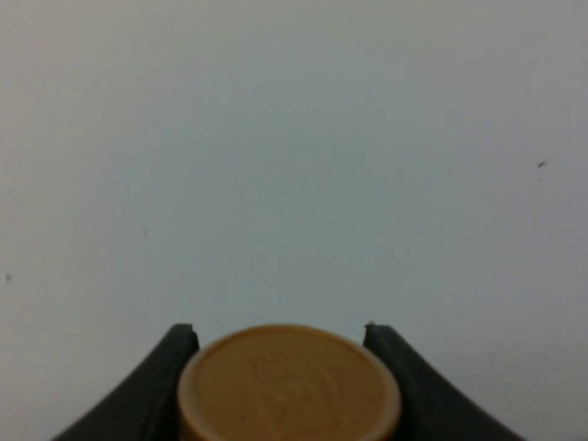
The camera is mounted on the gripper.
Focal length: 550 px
the spot at pixel 51,418 z-depth:
26.6 centimeters
camera-to-spot at pixel 32,168 distance:
23.6 centimeters
the spot at pixel 381,23 depth value:
25.7 centimeters
